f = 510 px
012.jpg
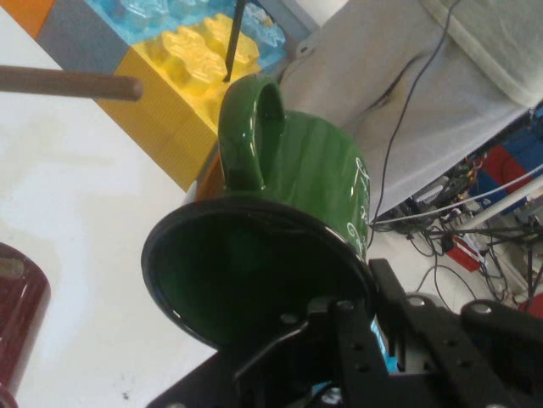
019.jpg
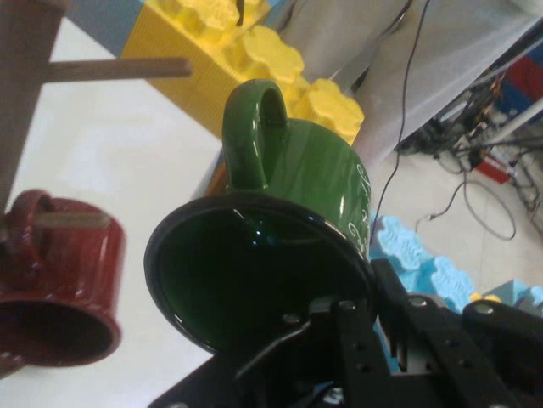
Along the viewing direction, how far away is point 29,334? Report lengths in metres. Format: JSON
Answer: {"estimate_m": 0.371}
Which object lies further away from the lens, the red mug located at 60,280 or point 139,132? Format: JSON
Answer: {"estimate": "point 139,132"}
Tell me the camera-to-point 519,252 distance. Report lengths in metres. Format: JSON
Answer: {"estimate_m": 2.056}
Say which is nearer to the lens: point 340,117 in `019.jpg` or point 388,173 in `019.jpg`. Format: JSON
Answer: {"estimate": "point 340,117 in `019.jpg`"}
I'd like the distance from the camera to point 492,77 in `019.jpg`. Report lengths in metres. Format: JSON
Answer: {"estimate_m": 1.943}
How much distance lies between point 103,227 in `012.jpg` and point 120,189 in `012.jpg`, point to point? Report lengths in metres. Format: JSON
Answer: {"estimate_m": 0.054}
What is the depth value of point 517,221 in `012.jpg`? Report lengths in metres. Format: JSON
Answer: {"estimate_m": 2.738}
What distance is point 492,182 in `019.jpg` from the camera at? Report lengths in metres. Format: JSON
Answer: {"estimate_m": 2.246}
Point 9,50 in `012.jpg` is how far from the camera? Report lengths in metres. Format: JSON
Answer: {"estimate_m": 0.540}
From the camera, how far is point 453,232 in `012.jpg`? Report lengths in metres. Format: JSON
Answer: {"estimate_m": 2.237}
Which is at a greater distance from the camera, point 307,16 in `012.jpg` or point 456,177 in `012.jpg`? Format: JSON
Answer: {"estimate": "point 456,177 in `012.jpg`"}
